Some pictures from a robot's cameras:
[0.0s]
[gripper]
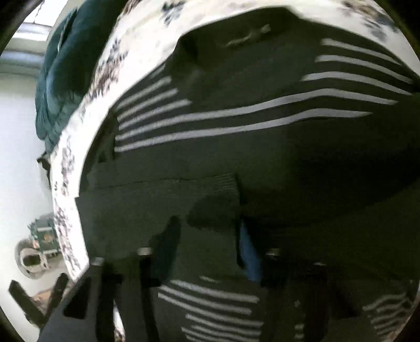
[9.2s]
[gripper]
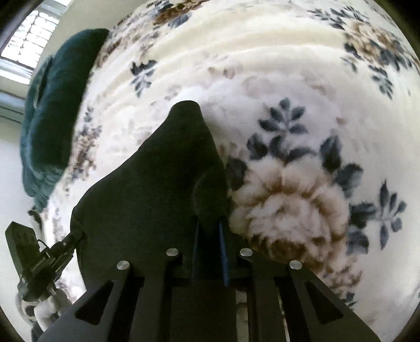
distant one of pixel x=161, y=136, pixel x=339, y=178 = Pixel x=161, y=136.
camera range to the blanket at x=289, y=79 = 12.1 centimeters.
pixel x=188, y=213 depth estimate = 12.8 centimeters.
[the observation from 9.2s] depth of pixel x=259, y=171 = 13.2 centimeters.
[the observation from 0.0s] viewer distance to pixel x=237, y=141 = 10.9 centimeters.
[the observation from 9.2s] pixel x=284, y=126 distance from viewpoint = 12.4 centimeters.
